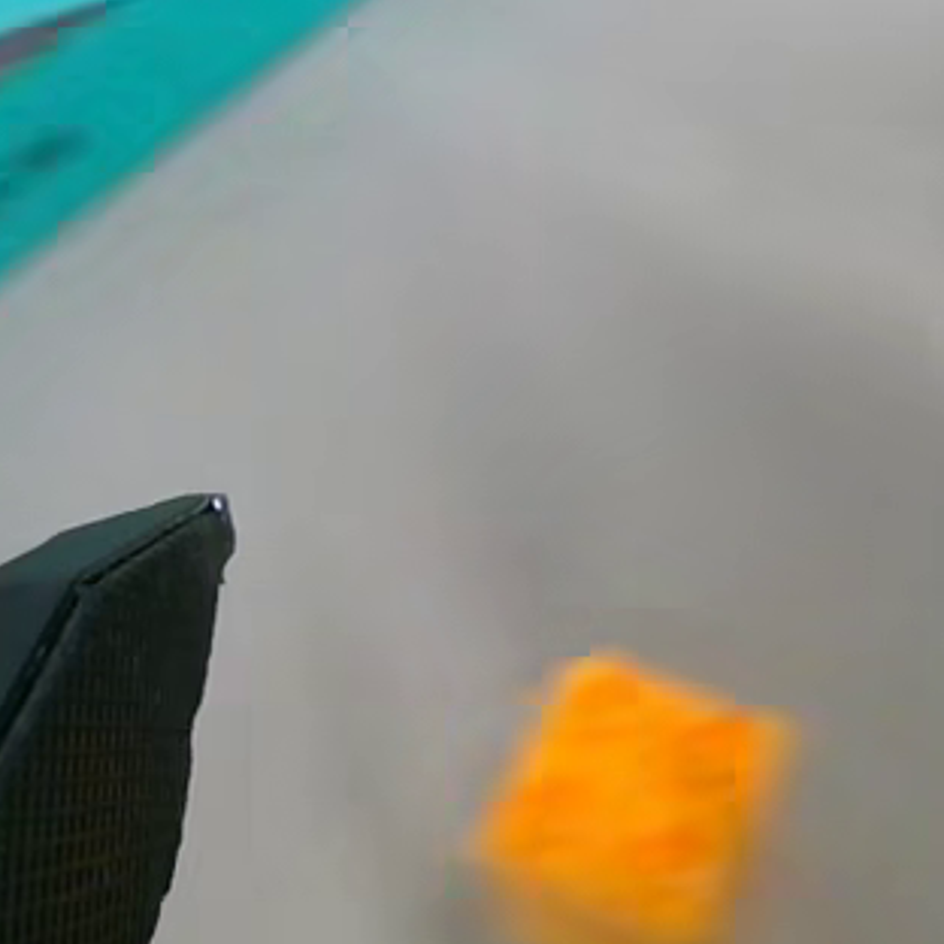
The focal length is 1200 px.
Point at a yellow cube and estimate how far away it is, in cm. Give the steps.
Pixel: (624, 818)
Opposite edges: (507, 781), (741, 873)
Apparent span = √((741 - 507)² + (873 - 781)²) = 251 px
Actual span ≈ 3.3 cm
Distance from the camera = focal length × actual span / apparent span = 1200 × 3.3 / 251 = 15.8 cm
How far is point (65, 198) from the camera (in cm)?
30.9
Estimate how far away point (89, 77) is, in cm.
30.3
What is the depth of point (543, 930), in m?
0.164
